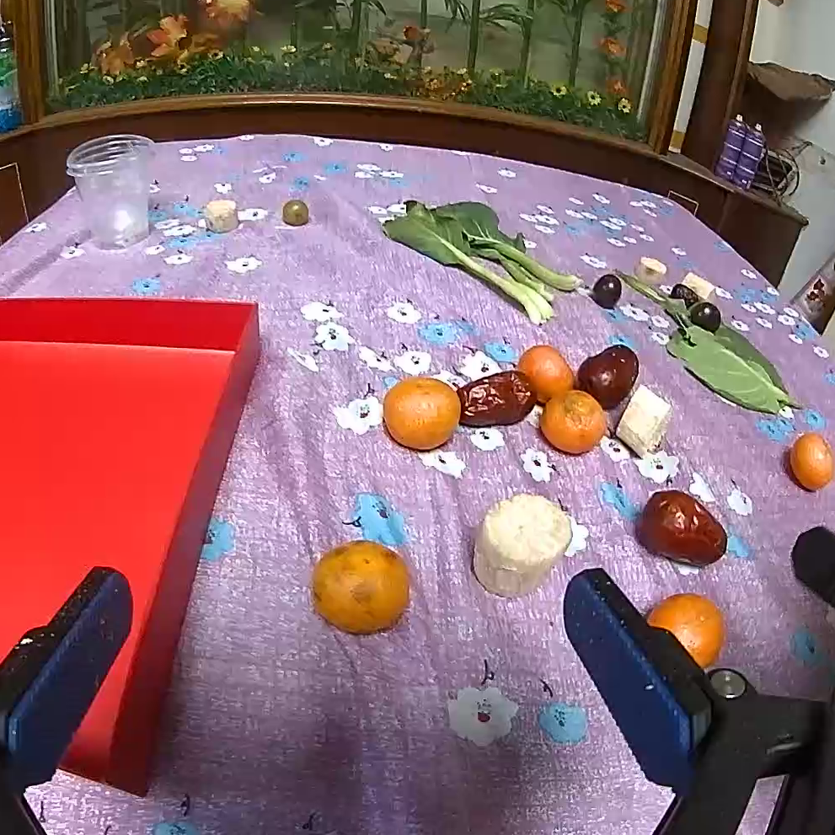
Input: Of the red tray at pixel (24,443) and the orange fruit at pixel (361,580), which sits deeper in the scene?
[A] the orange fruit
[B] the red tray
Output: B
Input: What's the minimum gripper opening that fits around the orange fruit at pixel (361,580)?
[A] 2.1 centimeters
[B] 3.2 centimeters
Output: B
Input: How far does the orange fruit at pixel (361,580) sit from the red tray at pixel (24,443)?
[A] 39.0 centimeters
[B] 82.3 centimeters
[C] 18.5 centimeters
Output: C
